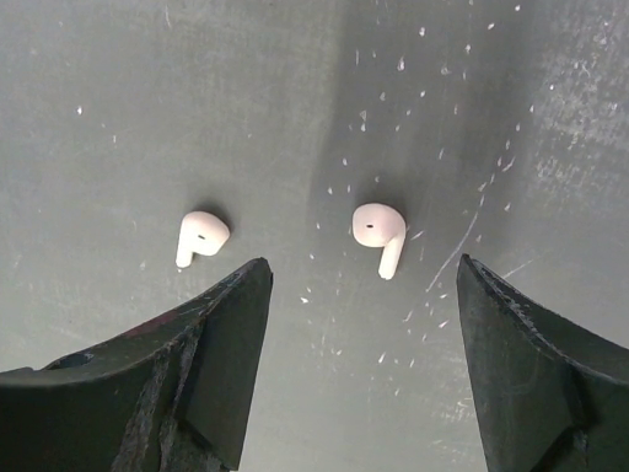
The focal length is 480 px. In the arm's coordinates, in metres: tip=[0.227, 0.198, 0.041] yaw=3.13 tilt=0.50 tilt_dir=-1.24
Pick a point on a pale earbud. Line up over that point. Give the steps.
Pale earbud: at (377, 224)
Where the gripper would land: (373, 242)
Gap right in the picture ≈ 0.001 m
Gap up in the picture ≈ 0.007 m
Picture right, in the arm's axes = (cos(yaw), sin(yaw)) = (cos(3.13), sin(3.13)) = (-1.000, 0.012)
Picture up, in the arm's axes = (-sin(yaw), cos(yaw)) = (-0.012, -1.000)
Move = gap right × picture right + gap up × picture up = 0.001 × (-1.000, 0.012) + 0.007 × (-0.012, -1.000) = (-0.001, -0.007) m
Goal = tip + move = (0.227, 0.198) + (-0.001, -0.007) = (0.226, 0.191) m
Length of the move = √((-0.001)² + (-0.007)²) = 0.007 m
Already lined up (within 0.02 m)? 0.007 < 0.02, so yes
